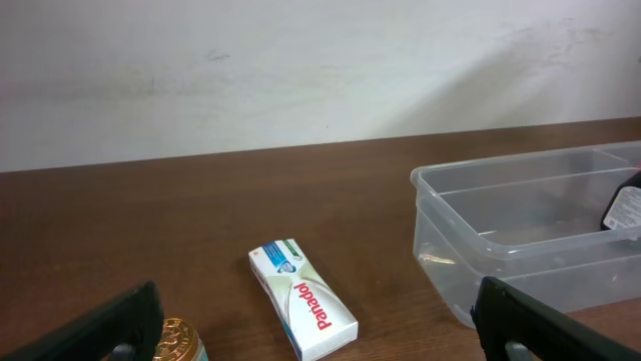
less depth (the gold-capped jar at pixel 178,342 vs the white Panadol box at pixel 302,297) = gold-capped jar
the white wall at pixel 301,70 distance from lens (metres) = 0.57
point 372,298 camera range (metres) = 0.31
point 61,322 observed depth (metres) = 0.29
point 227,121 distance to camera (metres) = 0.58
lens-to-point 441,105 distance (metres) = 0.65
